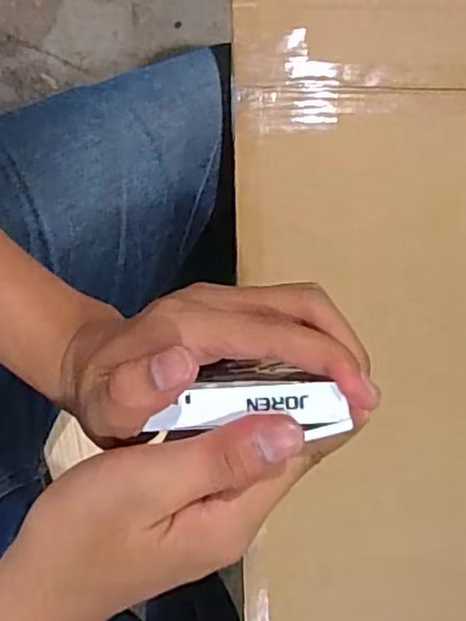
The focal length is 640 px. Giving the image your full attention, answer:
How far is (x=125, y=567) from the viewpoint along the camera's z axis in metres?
0.252

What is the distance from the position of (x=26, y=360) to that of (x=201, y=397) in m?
0.113

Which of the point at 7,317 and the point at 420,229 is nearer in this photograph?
the point at 7,317

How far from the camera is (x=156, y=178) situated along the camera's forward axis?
51.3cm

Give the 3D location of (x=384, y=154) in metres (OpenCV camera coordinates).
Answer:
(0.125, -0.132, 0.524)

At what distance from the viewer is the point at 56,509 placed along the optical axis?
0.256 metres

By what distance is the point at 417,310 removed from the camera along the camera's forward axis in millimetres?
528

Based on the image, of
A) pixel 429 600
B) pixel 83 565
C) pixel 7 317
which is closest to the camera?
pixel 83 565

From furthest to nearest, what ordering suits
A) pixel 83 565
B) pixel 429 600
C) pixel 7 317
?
pixel 429 600 → pixel 7 317 → pixel 83 565

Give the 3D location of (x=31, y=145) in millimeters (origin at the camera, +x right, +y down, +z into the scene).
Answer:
(-153, -127, 472)

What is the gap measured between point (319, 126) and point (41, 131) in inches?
8.90

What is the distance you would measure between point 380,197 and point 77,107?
10.29 inches

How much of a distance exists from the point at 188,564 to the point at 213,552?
0.011 metres

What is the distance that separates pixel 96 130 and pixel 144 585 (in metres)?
0.349

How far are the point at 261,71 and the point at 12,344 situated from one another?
0.318 m

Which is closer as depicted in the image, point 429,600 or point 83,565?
point 83,565

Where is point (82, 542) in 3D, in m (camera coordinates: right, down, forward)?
(-0.057, 0.086, 0.250)

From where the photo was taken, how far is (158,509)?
9.81 inches

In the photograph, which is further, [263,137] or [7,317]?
[263,137]

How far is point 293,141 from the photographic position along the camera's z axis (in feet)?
1.716

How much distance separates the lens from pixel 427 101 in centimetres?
52.7

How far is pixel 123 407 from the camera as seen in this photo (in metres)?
0.249

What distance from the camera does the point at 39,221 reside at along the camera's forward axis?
453 mm
